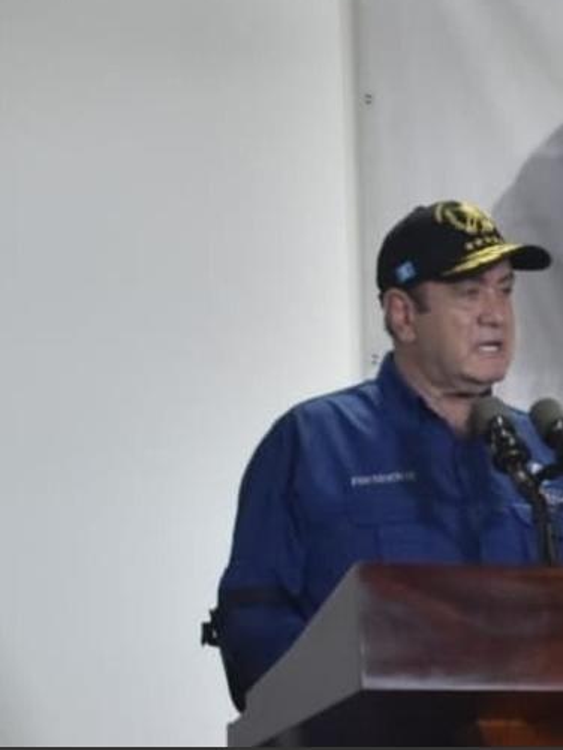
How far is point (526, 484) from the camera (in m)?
3.72
